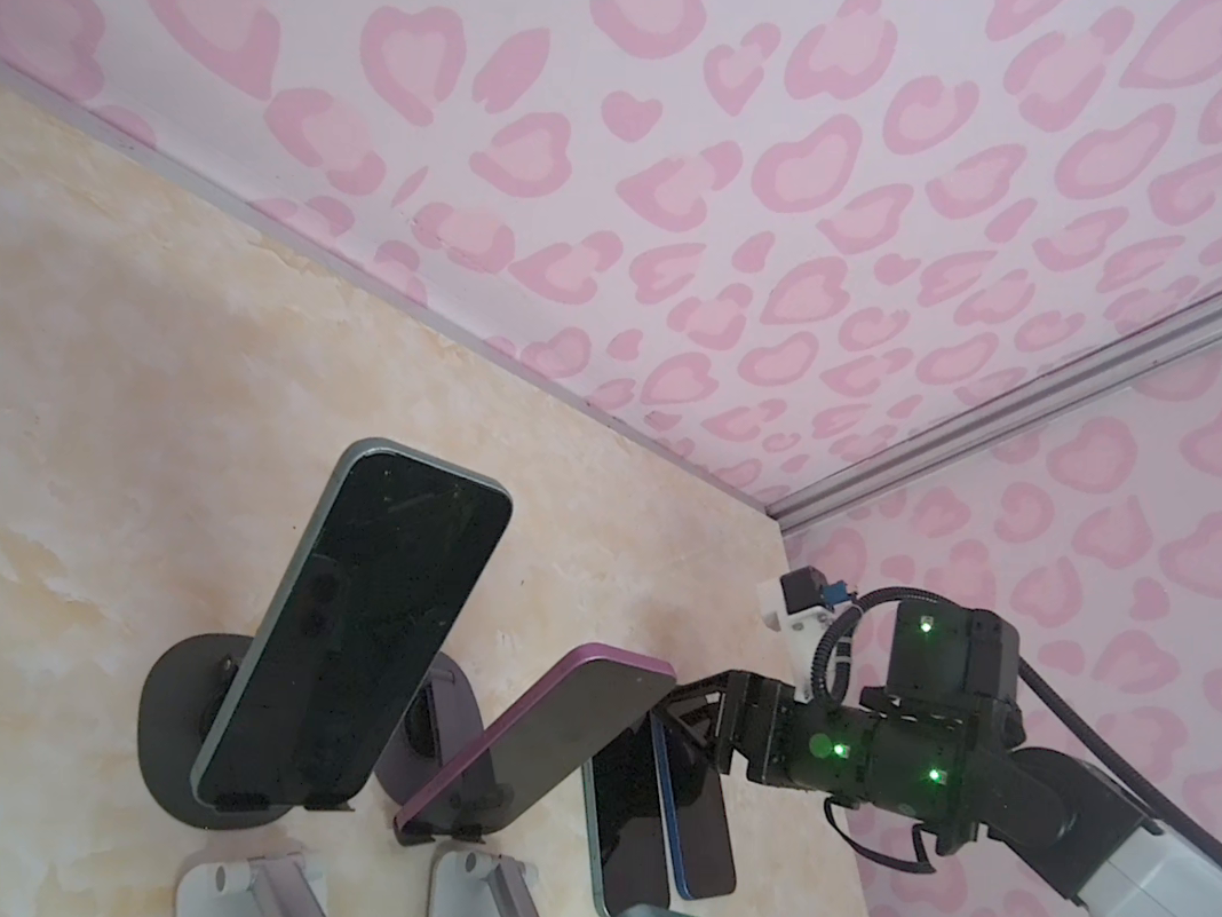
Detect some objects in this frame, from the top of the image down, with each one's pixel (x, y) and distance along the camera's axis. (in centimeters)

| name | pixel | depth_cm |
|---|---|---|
| smartphone | [397, 540] | 26.7 |
| smartphone | [594, 692] | 34.2 |
| black phone stand | [182, 695] | 33.8 |
| black phone stand | [443, 717] | 42.0 |

